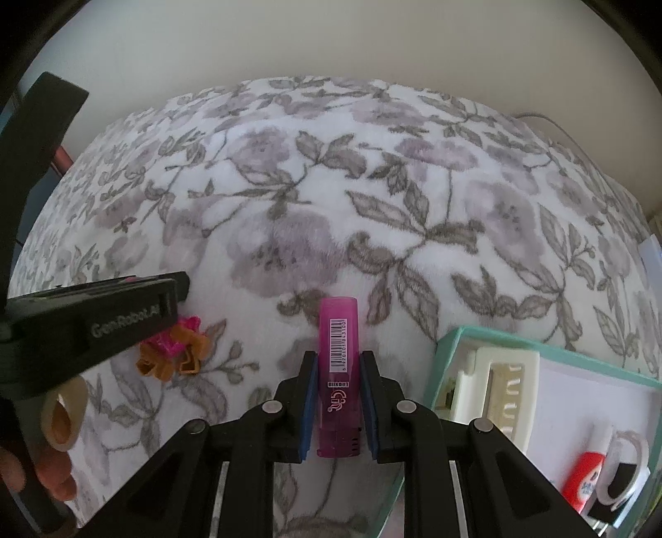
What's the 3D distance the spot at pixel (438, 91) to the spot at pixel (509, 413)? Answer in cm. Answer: Close to 35.4 cm.
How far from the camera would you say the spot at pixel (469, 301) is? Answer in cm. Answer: Estimated at 13.1 cm.
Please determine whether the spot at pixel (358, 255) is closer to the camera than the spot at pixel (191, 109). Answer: Yes.
